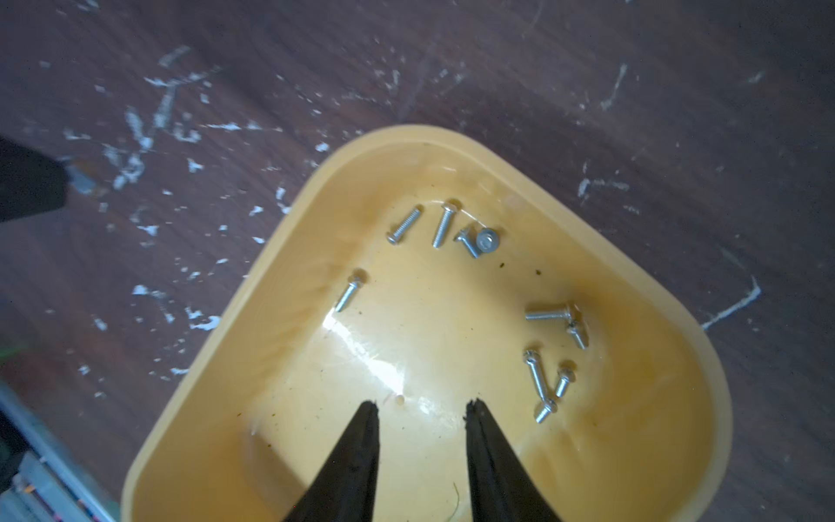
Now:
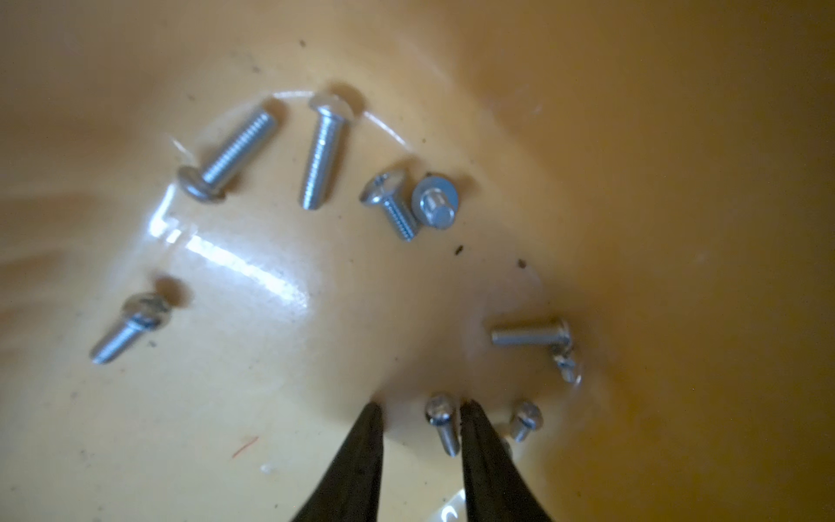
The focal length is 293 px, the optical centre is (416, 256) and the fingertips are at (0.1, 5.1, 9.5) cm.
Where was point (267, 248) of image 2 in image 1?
[417, 268]
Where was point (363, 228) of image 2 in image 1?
[455, 253]
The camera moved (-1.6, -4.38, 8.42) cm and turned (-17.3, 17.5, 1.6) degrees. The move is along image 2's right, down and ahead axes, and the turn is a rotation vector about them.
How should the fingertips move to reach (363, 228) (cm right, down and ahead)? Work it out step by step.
In image 1: (455, 253)
Lens distortion: small
With the camera's turn undone = (455, 253) rotated by (17.3, -17.5, -1.6) degrees = (362, 161)
Parallax in y = 161 - 228 = -67 px
Pixels from centre = 161 - 256 = -95 px
Depth = (focal length * move down - pixels from centre * move ahead) / parallax = (293 * (-4.38) - (-95) * 8.42) / (-67) = (-1283.34 - (-799.9)) / (-67) = -483.44 / (-67) = 7.2 cm
Right of the camera = (x - centre x) * depth / focal length = (363 - 416) * 7.2 / 293 = -1.3 cm
Down from the camera = (y - centre y) * depth / focal length = (228 - 256) * 7.2 / 293 = -0.7 cm
Offset = (right, down, depth) - fingertips = (-1.3, -0.7, 7.2) - (0.1, 5.1, 9.5) = (-1.4, -5.8, -2.3) cm
Between the fingers? no
